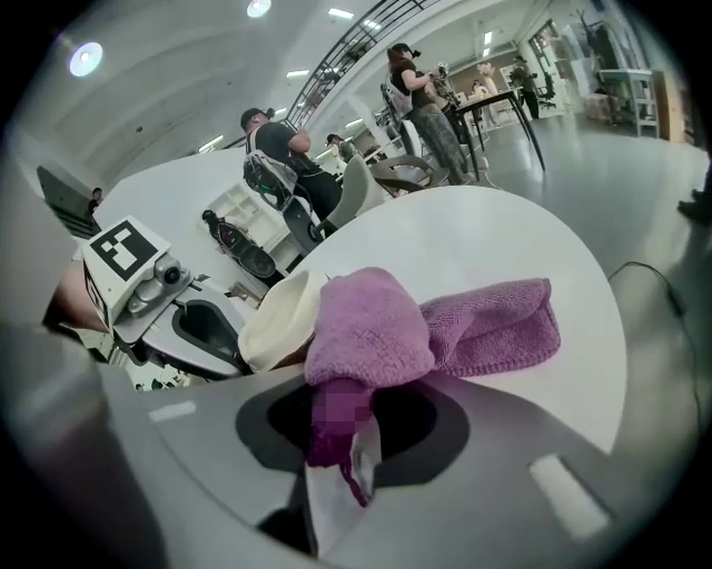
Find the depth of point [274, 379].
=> Somewhere near 7cm.
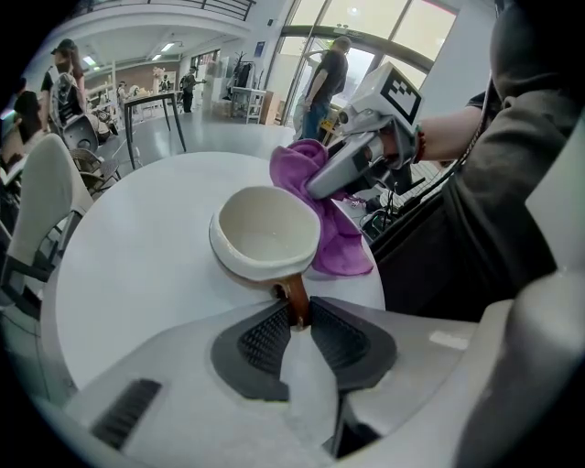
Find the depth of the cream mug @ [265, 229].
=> Somewhere near 15cm.
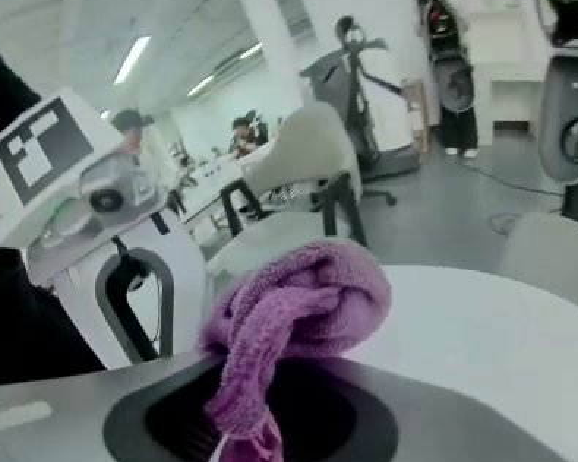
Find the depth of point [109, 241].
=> Somewhere near 11cm.
